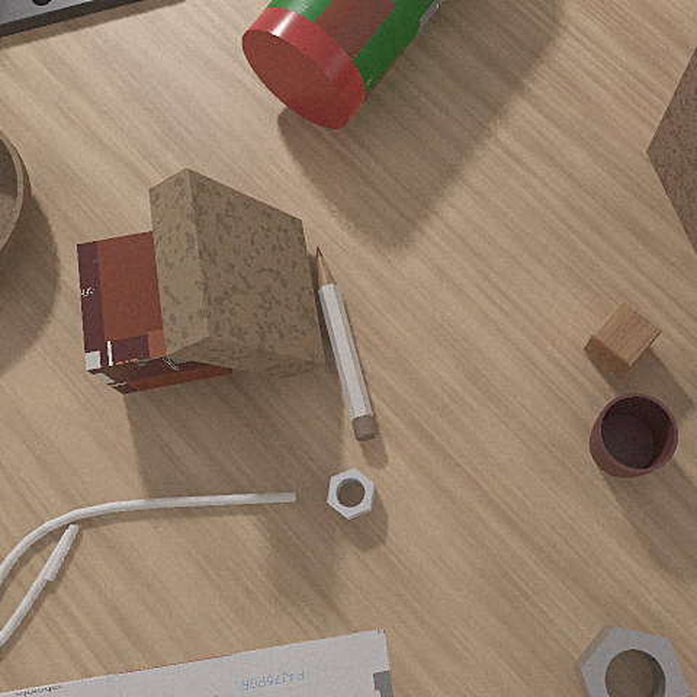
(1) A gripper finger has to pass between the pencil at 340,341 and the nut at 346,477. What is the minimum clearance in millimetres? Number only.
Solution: 13
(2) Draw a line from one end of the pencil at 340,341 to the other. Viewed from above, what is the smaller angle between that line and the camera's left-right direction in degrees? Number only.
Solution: 76
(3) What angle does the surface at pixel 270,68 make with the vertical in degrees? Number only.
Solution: 0
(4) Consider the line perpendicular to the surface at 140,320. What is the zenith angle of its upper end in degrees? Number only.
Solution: 0
